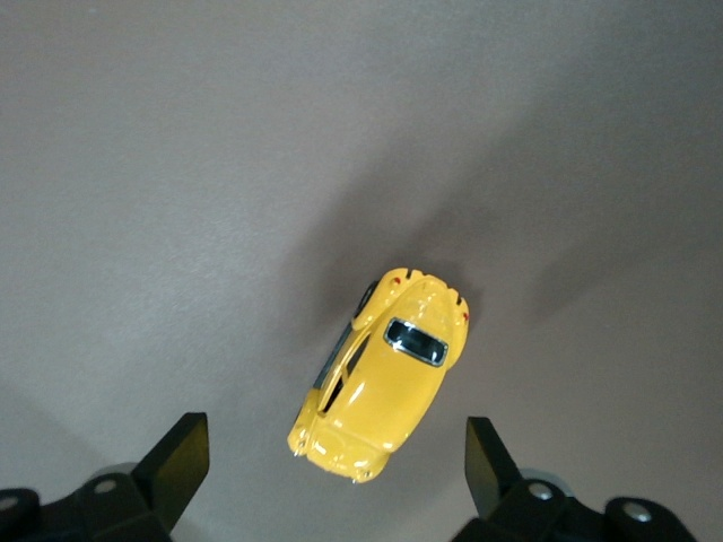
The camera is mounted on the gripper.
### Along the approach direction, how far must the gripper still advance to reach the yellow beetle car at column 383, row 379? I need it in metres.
0.013

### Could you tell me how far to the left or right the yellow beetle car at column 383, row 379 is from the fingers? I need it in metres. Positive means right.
0.018

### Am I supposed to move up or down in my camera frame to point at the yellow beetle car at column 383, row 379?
up

